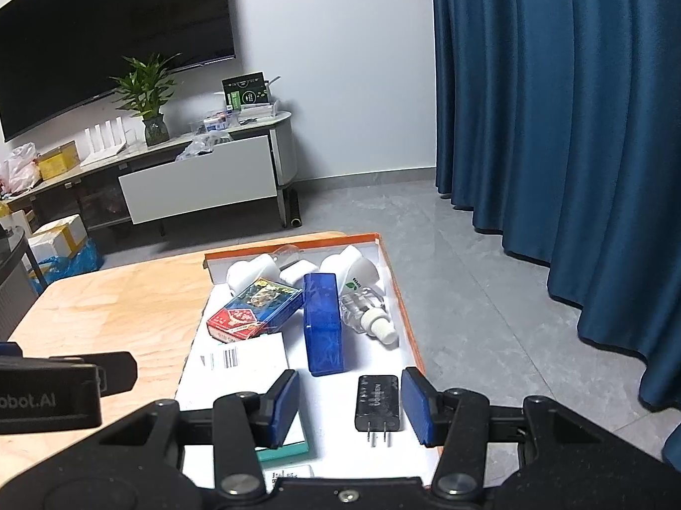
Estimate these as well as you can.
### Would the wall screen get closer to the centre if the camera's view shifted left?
Yes

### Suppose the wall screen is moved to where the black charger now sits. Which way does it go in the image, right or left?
Right

